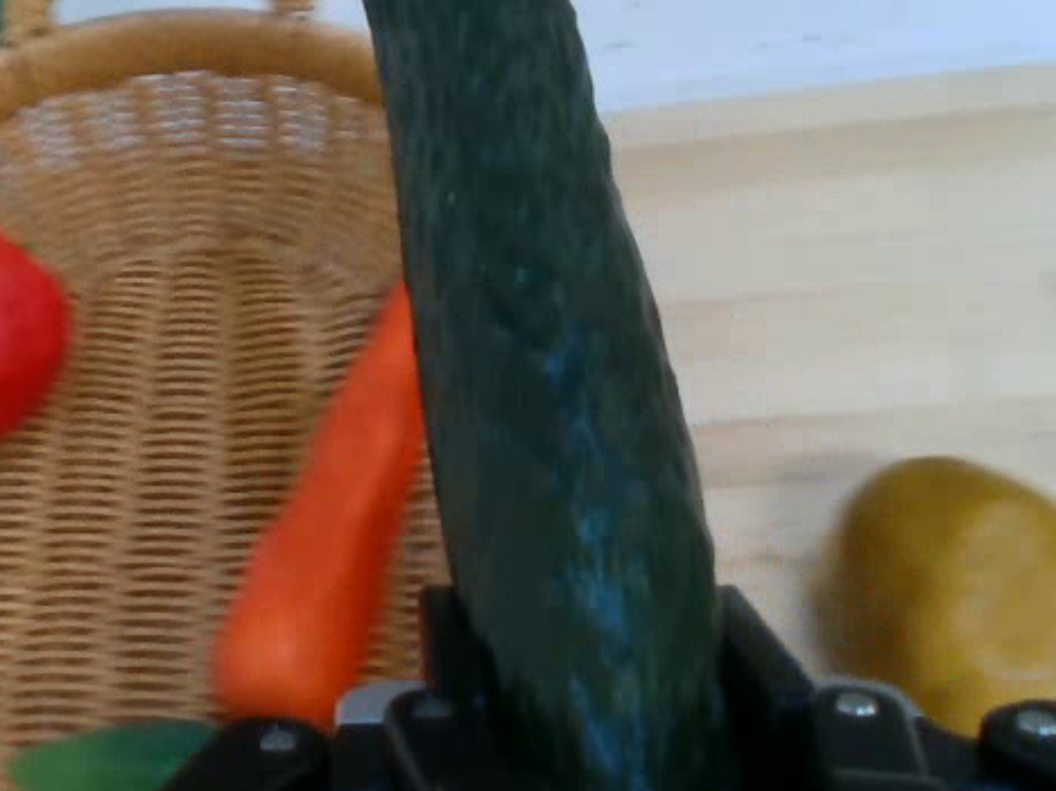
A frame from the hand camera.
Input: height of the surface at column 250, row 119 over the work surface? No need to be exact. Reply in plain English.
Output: It's 2 inches up.
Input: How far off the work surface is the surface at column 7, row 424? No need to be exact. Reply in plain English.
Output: It's 1 inch up.
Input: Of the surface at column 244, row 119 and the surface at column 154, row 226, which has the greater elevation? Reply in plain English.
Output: It's the surface at column 244, row 119.
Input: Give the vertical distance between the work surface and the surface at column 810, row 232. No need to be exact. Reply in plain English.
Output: Its height is 0 inches.
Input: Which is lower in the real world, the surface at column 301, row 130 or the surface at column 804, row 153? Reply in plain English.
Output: It's the surface at column 804, row 153.
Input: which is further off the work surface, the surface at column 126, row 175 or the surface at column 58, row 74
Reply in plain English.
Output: It's the surface at column 58, row 74.
